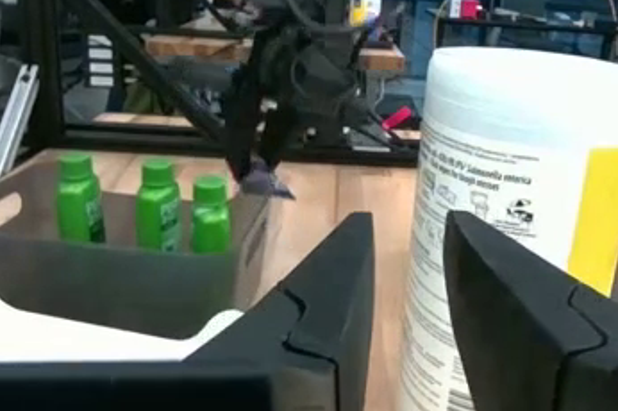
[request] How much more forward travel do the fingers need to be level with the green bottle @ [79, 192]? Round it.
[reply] 29 cm.
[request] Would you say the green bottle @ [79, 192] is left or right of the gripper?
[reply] Left.
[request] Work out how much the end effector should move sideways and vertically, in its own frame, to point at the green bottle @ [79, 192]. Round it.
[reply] Left 22 cm and down 13 cm.
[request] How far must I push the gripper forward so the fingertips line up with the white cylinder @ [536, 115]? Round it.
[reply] 14 cm.
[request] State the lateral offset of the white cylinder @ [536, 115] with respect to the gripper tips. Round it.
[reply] Right 6 cm.
